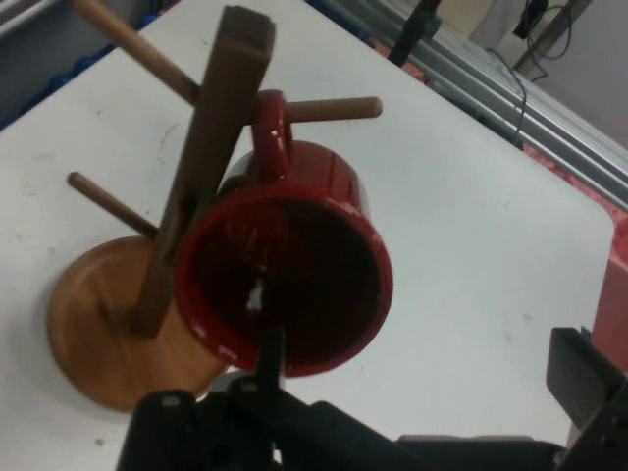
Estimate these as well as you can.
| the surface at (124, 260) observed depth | 49.1 cm |
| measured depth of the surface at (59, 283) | 45.9 cm |
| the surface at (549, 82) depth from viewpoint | 117.6 cm |
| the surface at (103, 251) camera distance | 48.9 cm |
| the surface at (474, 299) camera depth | 65.0 cm |
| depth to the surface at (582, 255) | 76.0 cm |
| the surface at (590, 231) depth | 79.3 cm |
